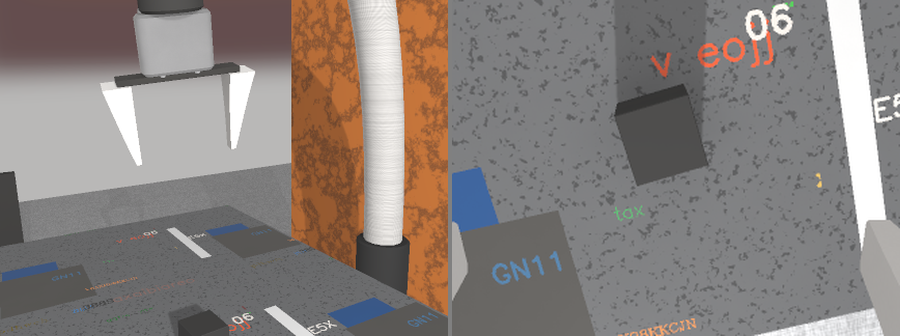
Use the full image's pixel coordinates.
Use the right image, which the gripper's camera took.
The cube at (660, 135) appears at a camera distance of 0.329m.
The point at (666, 289) lies at roughly 0.402m from the camera.
From the point at (610, 267) to the cube at (660, 135) it is 0.112m.
The camera sees the point at (830, 131) at a depth of 0.378m.
In this image, the depth of the point at (633, 159) is roughly 0.332m.
Relative to the camera, the point at (551, 73) sits at a depth of 0.359m.
The point at (473, 49) sits 0.353m from the camera.
